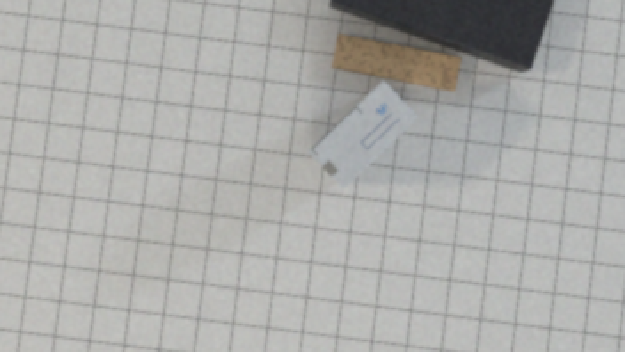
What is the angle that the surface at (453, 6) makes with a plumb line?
90°
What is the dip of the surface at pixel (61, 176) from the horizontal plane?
0°
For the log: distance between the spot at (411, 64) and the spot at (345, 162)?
0.122 m
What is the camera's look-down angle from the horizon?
89°
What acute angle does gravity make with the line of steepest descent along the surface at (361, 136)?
90°
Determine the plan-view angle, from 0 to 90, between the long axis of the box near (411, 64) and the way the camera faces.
81°
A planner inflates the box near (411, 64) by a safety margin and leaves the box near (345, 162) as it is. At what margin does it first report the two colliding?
0.008 m
